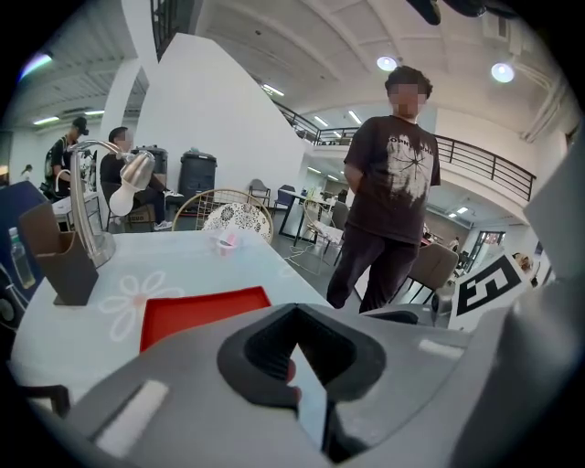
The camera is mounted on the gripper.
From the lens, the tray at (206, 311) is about 17.5 cm away.
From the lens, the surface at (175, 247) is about 28.7 cm away.
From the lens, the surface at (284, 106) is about 376.9 cm away.
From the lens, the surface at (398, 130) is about 43.3 cm away.
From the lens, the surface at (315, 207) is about 198.4 cm away.
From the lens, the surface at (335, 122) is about 445.4 cm away.
